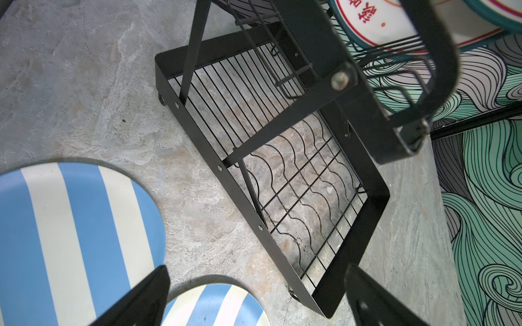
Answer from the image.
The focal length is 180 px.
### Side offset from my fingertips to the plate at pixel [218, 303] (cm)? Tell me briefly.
Roughly 5.6 centimeters left.

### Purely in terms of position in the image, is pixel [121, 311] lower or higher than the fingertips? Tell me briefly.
In the image, pixel [121, 311] appears lower than the fingertips.

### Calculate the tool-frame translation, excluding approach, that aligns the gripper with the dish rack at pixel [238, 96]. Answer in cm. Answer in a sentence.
It's 3.6 centimeters left and 4.2 centimeters up.

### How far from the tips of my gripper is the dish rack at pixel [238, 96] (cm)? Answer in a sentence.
It measures 29.9 centimeters.

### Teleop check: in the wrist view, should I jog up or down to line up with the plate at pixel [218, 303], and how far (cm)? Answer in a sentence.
You need 19.2 centimeters down.

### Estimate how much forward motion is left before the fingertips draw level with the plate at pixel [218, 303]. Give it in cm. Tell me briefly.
Roughly 8.6 centimeters ahead of the tips.

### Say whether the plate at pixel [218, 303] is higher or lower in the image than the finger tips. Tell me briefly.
The plate at pixel [218, 303] is lower in the image.

